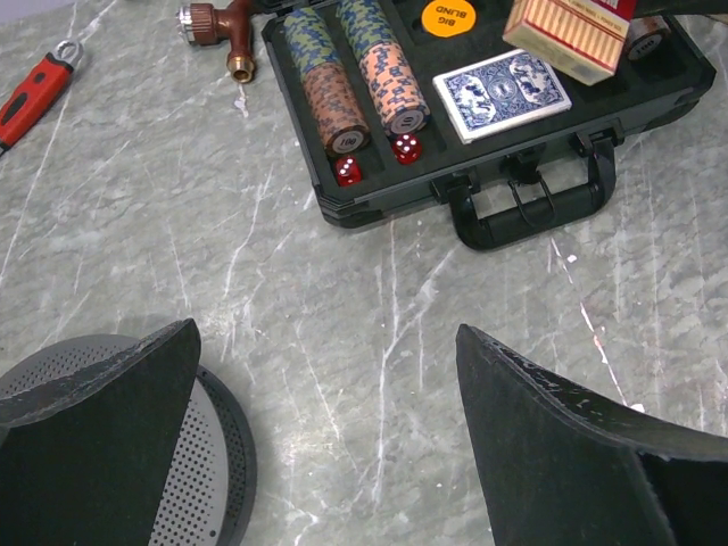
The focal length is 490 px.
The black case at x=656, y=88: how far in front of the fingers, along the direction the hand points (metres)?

~0.281 meters

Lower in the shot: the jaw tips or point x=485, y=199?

the jaw tips

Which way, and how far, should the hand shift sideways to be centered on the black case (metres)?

0.251 meters right

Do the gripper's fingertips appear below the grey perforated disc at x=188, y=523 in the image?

no

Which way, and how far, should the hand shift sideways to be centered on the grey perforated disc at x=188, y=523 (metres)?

0.091 meters left

